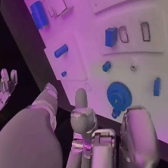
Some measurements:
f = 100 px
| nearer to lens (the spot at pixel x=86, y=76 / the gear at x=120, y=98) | gear at x=120, y=98 |
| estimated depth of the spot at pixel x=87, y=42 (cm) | 22.9 |
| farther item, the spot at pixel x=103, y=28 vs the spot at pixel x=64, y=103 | spot at pixel x=64, y=103 |
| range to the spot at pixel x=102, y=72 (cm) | 24.3 |
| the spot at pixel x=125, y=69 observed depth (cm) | 20.0 |
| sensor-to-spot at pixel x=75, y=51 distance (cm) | 25.1 |
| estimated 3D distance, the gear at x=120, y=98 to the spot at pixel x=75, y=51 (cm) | 13.2 |
